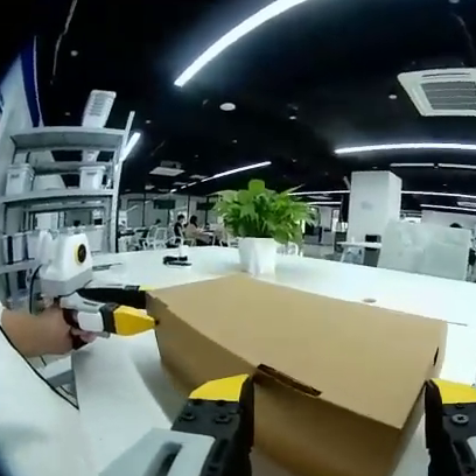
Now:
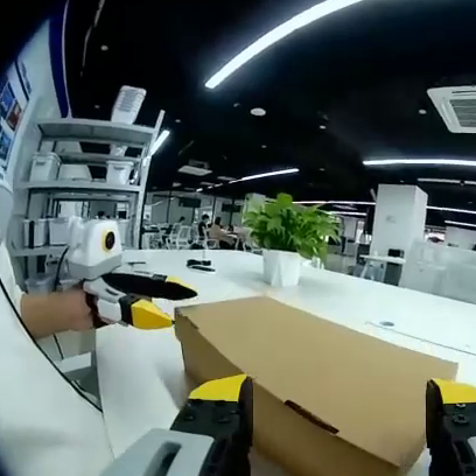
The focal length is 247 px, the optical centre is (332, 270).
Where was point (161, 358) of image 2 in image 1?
[136, 349]
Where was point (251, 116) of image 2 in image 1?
[221, 111]
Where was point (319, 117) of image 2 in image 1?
[289, 108]
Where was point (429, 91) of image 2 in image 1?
[400, 76]
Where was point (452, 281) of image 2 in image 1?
[431, 262]
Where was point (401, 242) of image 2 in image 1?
[378, 227]
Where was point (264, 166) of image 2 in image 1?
[236, 161]
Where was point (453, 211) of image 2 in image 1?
[428, 195]
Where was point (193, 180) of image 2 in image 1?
[166, 181]
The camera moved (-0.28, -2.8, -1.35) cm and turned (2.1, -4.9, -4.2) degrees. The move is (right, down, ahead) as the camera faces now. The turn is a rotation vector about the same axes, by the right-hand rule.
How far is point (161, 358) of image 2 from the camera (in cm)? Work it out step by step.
Same point in image 1: (136, 349)
Lens distortion: too large to triangulate
Estimated depth ≈ 28.5 cm
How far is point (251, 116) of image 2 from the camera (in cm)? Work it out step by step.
Same point in image 1: (221, 111)
Lens distortion: too large to triangulate
Estimated depth ≈ 302.5 cm
